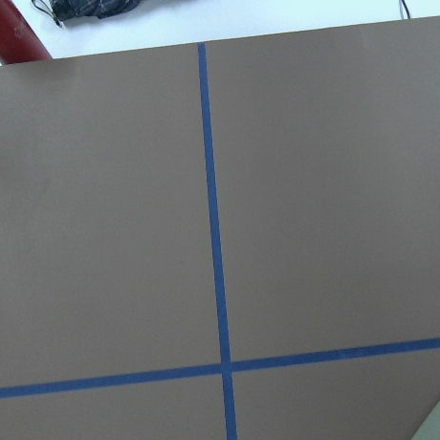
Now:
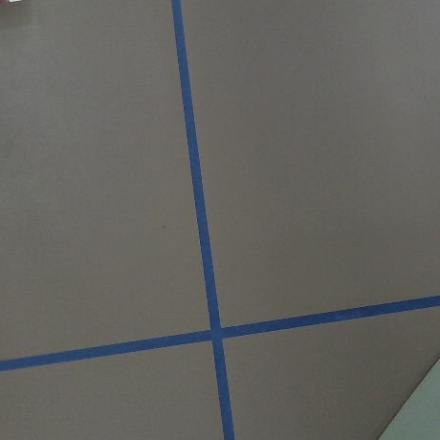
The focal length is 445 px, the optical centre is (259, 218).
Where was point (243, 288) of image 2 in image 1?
[253, 323]
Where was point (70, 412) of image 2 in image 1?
[81, 438]
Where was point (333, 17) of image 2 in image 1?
[342, 83]
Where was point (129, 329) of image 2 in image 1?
[144, 358]
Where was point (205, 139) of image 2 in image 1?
[223, 184]
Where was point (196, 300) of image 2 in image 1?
[208, 333]
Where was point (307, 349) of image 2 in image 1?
[312, 385]
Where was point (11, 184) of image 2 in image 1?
[43, 218]
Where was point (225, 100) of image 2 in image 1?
[243, 151]
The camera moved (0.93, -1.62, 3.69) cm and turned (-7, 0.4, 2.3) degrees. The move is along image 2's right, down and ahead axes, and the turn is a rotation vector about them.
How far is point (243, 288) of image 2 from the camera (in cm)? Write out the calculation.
Same point in image 1: (253, 323)
Lens distortion: small
With the camera's turn undone = (253, 323) rotated by (7, -0.4, -2.3) degrees = (253, 267)
Shift in y = 267 - 288 = -21 px
Pixels from centre = 267 - 218 = 49 px
Depth = (focal length * move down - pixels from centre * move ahead) / shift = (445 * (-1.62) - 49 * 3.69) / (-21) = (-720.9 - 180.81) / (-21) = -901.71 / (-21) = 42.9 cm
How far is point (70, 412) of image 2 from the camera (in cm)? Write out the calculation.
Same point in image 1: (81, 438)
Lens distortion: small
With the camera's turn undone = (81, 438) rotated by (7, -0.4, -2.3) degrees = (94, 381)
Shift in y = 381 - 412 = -31 px
Pixels from centre = 381 - 218 = 163 px
Depth = (focal length * move down - pixels from centre * move ahead) / shift = (445 * (-1.62) - 163 * 3.69) / (-31) = (-720.9 - 601.47) / (-31) = -1322.37 / (-31) = 42.7 cm
